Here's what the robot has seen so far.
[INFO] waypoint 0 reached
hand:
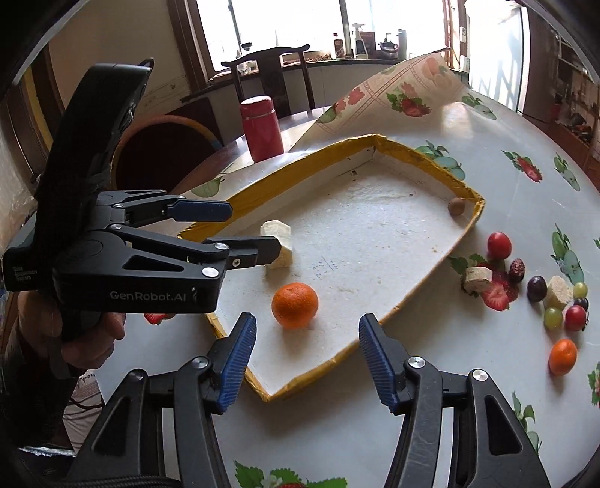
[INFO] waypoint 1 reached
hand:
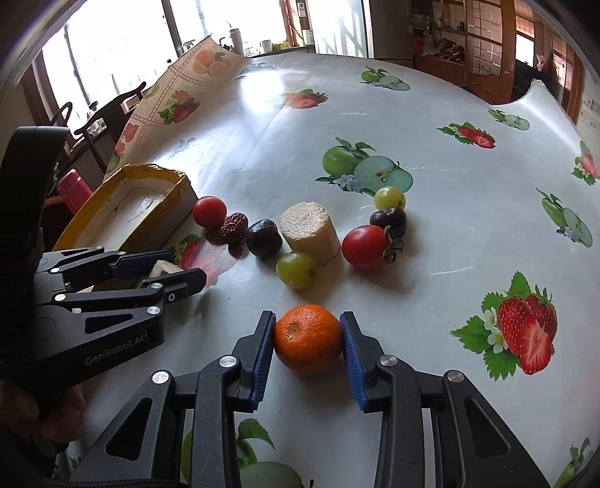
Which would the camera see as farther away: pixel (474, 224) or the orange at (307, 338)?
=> Of pixel (474, 224) and the orange at (307, 338), the one farther from the camera is pixel (474, 224).
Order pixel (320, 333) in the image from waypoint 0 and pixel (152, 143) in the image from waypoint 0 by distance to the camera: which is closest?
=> Of pixel (320, 333) in the image from waypoint 0 and pixel (152, 143) in the image from waypoint 0, the lower depth value goes to pixel (320, 333) in the image from waypoint 0.
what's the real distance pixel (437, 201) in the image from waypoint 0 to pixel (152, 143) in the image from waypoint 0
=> The distance from pixel (437, 201) in the image from waypoint 0 to pixel (152, 143) in the image from waypoint 0 is 139 centimetres.
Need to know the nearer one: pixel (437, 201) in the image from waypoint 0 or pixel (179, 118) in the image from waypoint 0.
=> Of the two, pixel (437, 201) in the image from waypoint 0 and pixel (179, 118) in the image from waypoint 0, the one nearest the camera is pixel (437, 201) in the image from waypoint 0.
